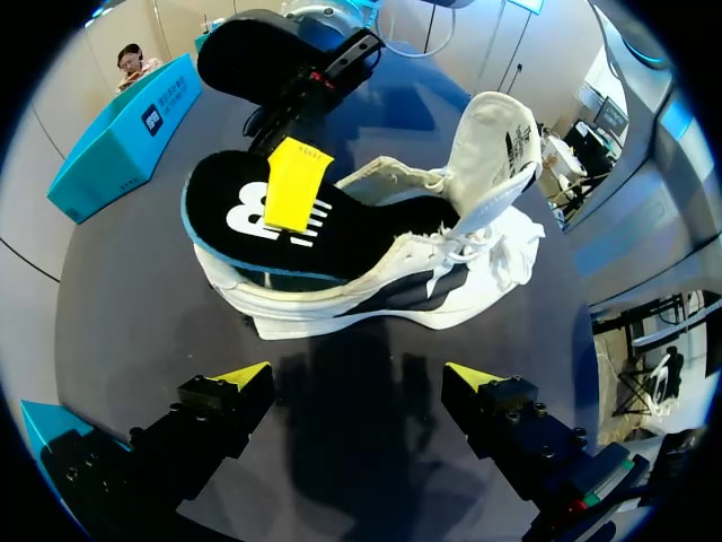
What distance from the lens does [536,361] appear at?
0.195m

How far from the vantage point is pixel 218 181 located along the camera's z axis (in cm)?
8.3

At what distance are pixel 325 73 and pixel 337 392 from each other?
230 mm

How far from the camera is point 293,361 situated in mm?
191

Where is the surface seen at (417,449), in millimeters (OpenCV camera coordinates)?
(52, 153, 166)

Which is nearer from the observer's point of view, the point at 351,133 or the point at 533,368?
the point at 533,368

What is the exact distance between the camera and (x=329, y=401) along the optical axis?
0.592 ft

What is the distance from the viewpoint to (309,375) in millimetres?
188

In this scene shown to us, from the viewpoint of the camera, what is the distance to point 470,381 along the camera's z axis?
82 millimetres

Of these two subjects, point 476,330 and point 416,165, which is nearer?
point 476,330

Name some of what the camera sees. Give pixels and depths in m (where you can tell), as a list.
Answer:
- shoe [451,283]
- insole [243,226]: 0.090 m

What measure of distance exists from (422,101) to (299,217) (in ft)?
1.381

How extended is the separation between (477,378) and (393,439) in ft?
0.435

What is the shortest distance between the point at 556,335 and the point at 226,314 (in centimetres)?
36.4

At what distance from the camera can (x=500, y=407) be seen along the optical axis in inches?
2.36

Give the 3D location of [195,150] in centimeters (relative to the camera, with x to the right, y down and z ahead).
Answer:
(-27.0, -20.8, 28.5)

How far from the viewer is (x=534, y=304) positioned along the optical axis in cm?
21.8

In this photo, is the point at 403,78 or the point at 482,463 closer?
the point at 482,463
